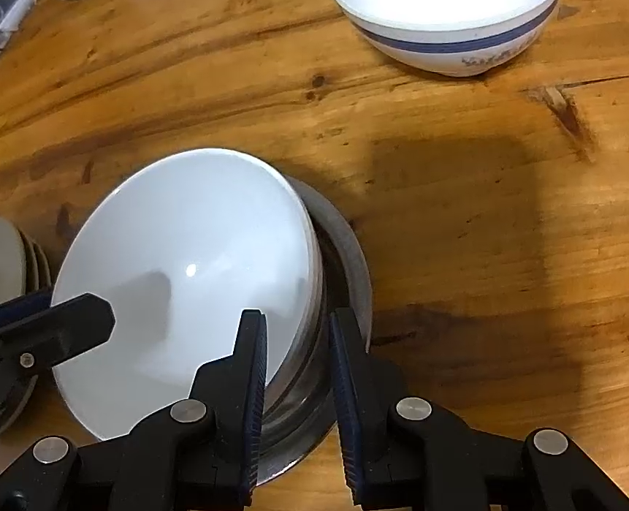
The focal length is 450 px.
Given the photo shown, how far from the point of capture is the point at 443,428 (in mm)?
77

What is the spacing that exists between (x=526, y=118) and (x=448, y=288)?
0.303ft

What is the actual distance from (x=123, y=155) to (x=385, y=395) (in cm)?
25.5

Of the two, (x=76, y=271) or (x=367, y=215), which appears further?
(x=367, y=215)

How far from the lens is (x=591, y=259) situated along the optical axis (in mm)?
157

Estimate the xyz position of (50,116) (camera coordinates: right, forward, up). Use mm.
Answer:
(-241, 344, 122)

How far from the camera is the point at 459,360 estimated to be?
162mm

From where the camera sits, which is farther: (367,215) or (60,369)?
(367,215)

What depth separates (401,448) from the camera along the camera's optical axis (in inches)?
3.05

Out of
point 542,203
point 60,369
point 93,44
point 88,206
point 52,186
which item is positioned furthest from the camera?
point 93,44

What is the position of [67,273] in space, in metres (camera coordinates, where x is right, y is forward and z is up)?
(-0.101, 0.165, -0.009)

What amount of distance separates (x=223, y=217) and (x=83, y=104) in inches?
9.64

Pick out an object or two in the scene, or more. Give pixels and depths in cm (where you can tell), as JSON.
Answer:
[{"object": "blue band", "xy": [465, 44]}, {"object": "steel bowl", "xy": [350, 265], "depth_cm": 14.9}]

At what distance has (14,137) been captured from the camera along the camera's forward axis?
0.36 m

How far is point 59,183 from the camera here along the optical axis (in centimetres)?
29.4

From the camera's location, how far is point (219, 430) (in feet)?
0.26

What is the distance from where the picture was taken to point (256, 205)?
0.17 meters

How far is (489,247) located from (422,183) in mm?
43
